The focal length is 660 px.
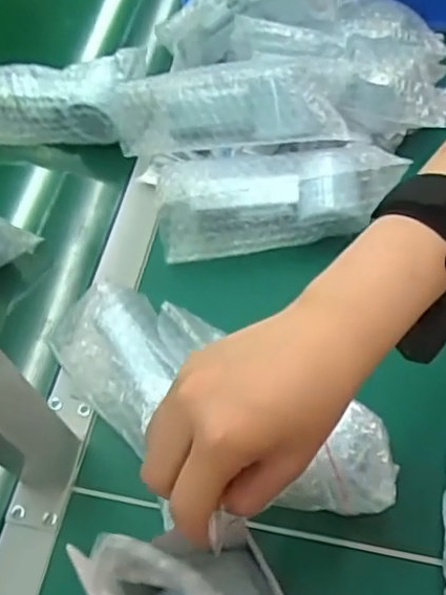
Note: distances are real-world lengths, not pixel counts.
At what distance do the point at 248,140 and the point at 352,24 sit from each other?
6.23 inches

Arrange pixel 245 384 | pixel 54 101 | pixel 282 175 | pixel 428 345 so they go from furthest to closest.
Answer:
1. pixel 54 101
2. pixel 282 175
3. pixel 428 345
4. pixel 245 384

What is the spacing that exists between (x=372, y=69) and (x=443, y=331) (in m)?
0.321

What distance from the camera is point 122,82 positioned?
618 mm

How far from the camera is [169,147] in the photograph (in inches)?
24.32

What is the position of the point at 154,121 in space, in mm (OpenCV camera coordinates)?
(-63, -163, 605)

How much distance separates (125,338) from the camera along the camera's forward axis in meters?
0.505

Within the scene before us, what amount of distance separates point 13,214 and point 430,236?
126.6cm

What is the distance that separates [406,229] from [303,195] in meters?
0.246

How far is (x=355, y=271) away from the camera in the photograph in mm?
310

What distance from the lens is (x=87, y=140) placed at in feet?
2.183

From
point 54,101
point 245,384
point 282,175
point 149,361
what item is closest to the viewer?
point 245,384

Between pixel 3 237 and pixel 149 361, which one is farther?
pixel 3 237

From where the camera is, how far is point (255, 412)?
26.8cm

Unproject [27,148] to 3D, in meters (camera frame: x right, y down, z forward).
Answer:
(-0.202, -0.155, 0.687)

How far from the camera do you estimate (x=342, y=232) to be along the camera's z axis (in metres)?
0.583

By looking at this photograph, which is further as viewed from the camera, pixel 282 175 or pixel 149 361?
pixel 282 175

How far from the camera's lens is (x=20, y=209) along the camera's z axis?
1.425 metres

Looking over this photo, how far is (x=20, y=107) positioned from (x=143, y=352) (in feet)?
1.026

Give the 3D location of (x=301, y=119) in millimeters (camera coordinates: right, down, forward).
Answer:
(67, -152, 552)

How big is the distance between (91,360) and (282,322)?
0.242m

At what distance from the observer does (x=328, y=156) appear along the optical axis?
551mm

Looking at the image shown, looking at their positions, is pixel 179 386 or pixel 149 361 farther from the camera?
pixel 149 361
